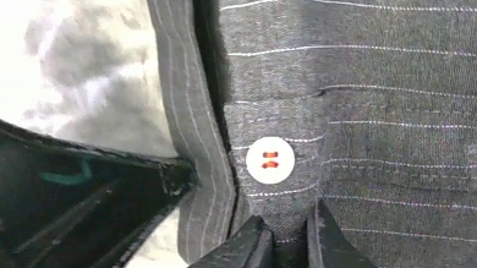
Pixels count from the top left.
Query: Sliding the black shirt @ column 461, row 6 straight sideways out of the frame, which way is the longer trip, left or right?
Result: Left
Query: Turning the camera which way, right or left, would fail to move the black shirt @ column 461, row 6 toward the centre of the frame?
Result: Left
